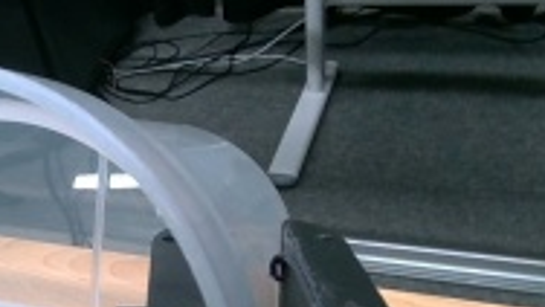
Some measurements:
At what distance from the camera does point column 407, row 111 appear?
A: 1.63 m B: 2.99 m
A

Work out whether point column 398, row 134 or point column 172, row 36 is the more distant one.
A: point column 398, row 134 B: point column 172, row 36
B

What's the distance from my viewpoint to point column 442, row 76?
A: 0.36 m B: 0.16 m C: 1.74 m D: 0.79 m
C

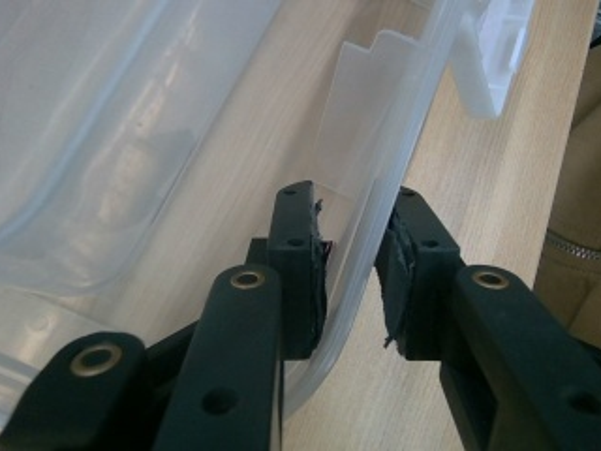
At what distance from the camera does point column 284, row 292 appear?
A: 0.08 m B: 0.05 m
A

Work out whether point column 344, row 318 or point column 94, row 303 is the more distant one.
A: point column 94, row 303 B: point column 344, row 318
A

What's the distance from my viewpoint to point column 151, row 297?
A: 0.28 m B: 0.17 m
B

